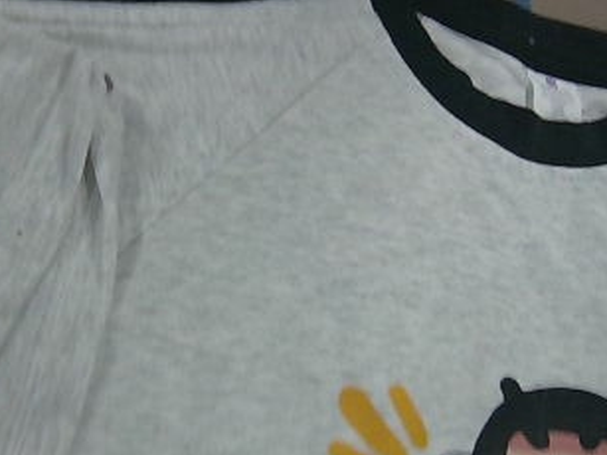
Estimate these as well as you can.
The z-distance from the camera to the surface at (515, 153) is 357 mm.
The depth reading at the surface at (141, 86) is 304 mm.
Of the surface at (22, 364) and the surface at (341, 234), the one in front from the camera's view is the surface at (22, 364).
